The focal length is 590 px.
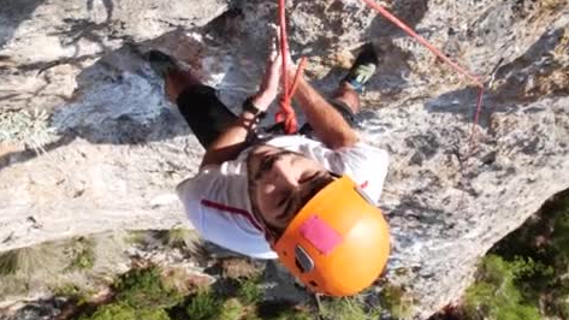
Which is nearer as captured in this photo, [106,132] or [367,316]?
[106,132]

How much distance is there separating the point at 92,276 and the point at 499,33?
4598mm

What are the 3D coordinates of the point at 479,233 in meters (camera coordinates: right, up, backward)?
(1.88, -0.71, -5.76)

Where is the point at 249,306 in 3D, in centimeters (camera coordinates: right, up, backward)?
(-41, -173, -696)

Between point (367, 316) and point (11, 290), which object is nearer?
point (11, 290)

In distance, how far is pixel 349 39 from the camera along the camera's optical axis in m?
2.70

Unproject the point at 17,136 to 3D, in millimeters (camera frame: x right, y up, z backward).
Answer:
(-1399, 123, -3056)

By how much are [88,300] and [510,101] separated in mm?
4609

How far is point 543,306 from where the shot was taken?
818cm

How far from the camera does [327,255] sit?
7.45 feet

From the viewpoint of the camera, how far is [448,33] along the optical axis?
267cm

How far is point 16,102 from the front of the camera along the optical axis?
2.74 metres

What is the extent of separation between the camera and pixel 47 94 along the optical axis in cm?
274

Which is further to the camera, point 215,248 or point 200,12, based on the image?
point 215,248

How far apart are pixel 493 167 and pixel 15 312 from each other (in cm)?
478

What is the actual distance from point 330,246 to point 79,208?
254 centimetres

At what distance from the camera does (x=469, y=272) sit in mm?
7145

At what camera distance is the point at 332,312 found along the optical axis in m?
6.93

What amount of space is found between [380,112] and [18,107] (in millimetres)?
2026

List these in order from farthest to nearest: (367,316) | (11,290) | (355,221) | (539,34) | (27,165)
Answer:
(367,316), (11,290), (27,165), (539,34), (355,221)

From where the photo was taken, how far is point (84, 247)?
5.37 meters

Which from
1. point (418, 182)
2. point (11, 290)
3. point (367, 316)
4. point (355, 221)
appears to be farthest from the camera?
point (367, 316)

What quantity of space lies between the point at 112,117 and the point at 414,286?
4.55m
